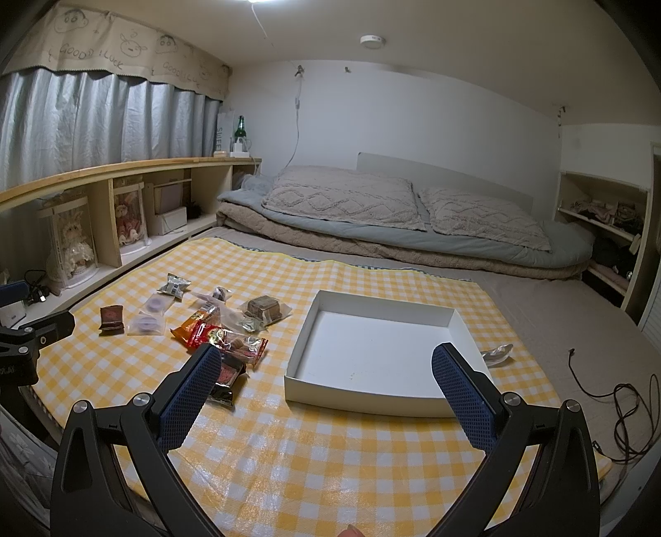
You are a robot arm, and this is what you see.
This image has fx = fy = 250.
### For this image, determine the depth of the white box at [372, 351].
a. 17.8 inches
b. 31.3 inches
a

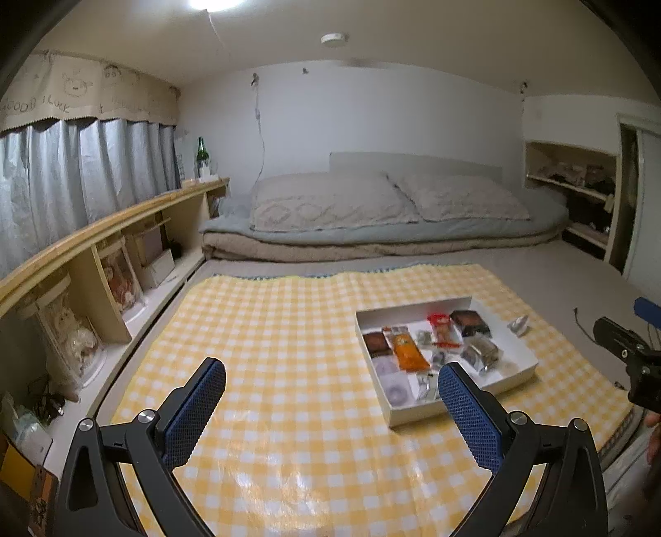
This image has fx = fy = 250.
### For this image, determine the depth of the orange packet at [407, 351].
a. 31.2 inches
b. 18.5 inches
b

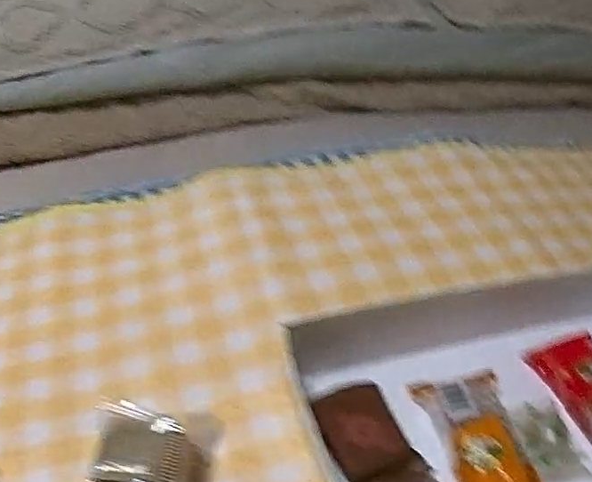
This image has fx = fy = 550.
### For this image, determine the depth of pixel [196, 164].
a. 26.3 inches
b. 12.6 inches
a

